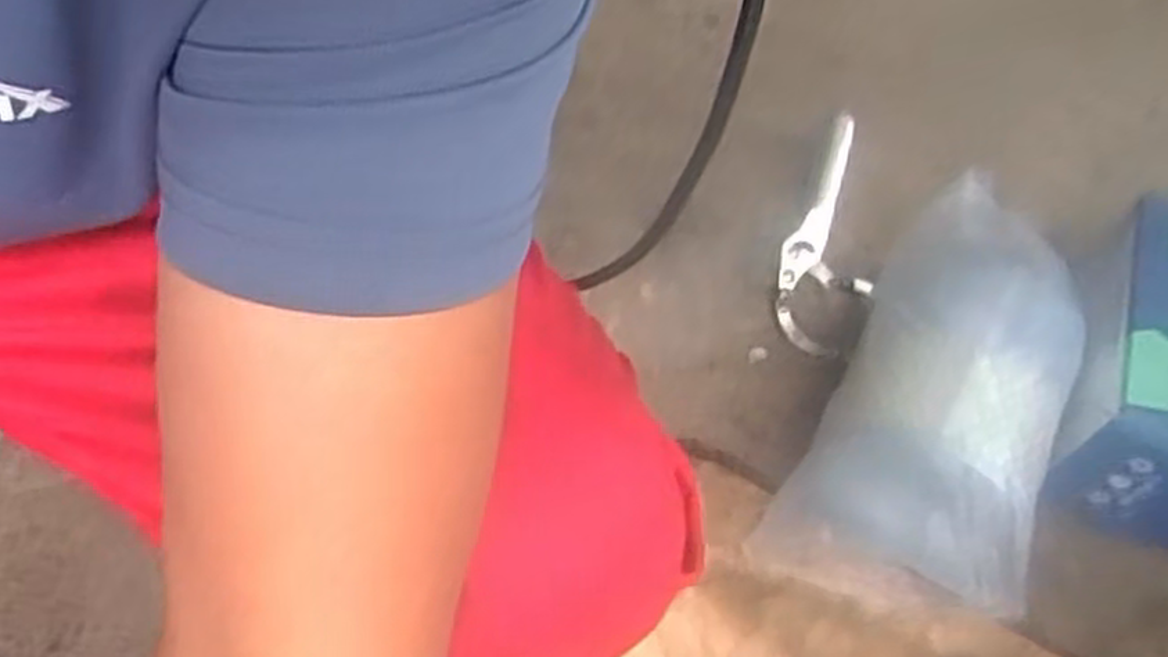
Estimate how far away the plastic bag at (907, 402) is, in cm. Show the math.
Endpoints: (985, 175), (792, 573)
Physical span: about 29.4 cm
Span in pixels = sqrt((985 - 792)^2 + (573 - 175)^2) = 442 px
Focal length: about 1050 px
Distance from the camera = focal length * physical span / span in pixels = 1050 * 29.4 / 442 = 69.8 cm
